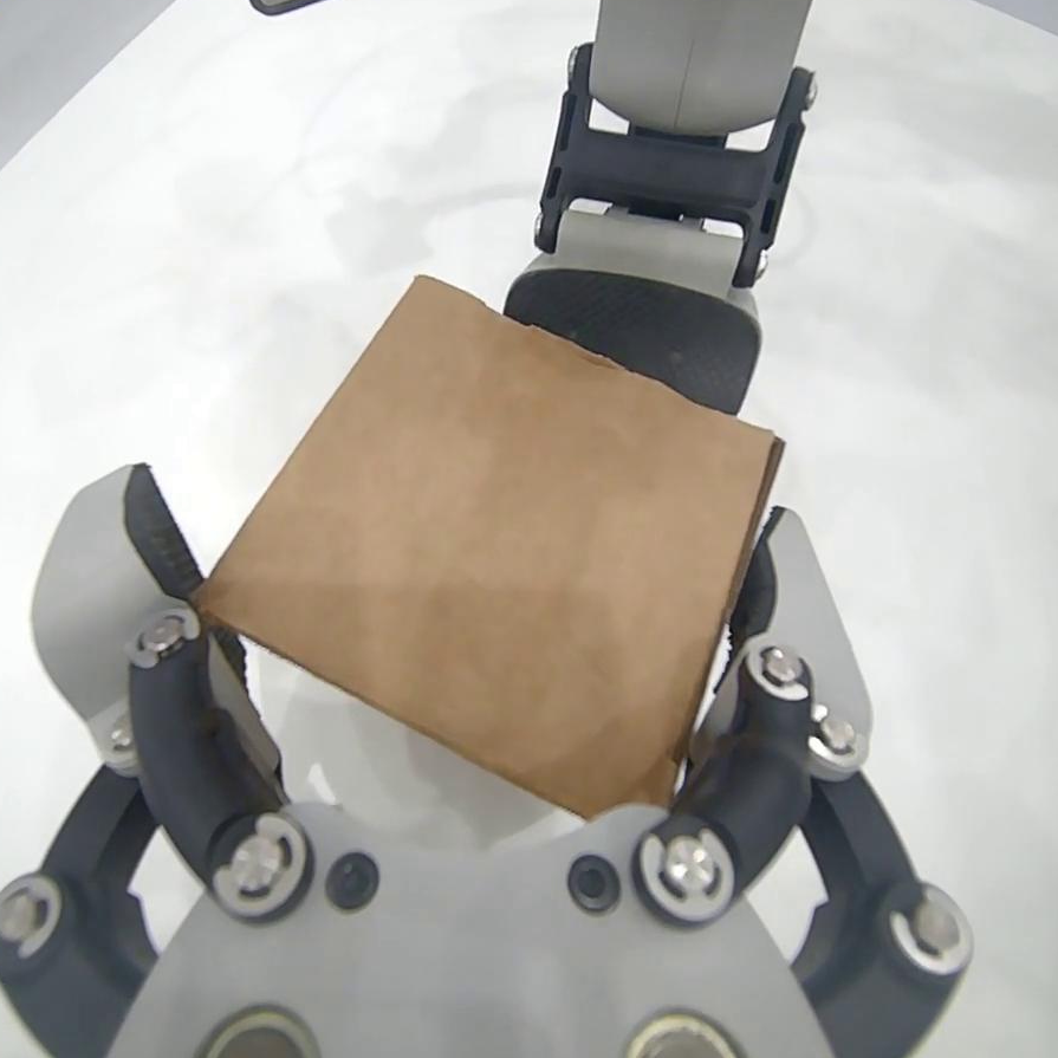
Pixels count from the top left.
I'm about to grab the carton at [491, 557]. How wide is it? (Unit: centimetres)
That'd be about 8.0 centimetres.
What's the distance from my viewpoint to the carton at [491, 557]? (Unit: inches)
It's about 3.7 inches away.
